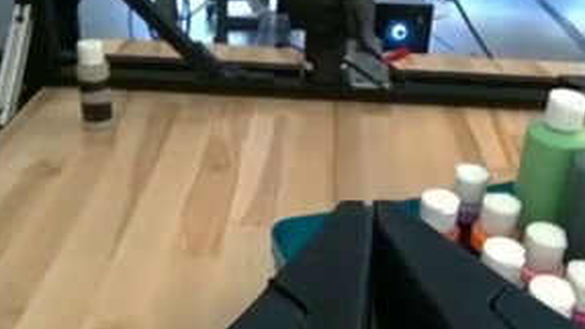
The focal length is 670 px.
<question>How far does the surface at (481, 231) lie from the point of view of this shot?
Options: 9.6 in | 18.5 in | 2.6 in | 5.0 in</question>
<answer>18.5 in</answer>
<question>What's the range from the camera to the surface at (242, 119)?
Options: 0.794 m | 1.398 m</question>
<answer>0.794 m</answer>
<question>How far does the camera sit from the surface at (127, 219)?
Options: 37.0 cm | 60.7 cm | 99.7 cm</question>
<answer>60.7 cm</answer>
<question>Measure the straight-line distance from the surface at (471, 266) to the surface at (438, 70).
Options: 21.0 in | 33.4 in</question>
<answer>33.4 in</answer>
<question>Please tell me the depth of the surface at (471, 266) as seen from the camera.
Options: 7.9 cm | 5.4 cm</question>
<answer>7.9 cm</answer>
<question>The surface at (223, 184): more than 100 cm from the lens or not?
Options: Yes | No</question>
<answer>No</answer>
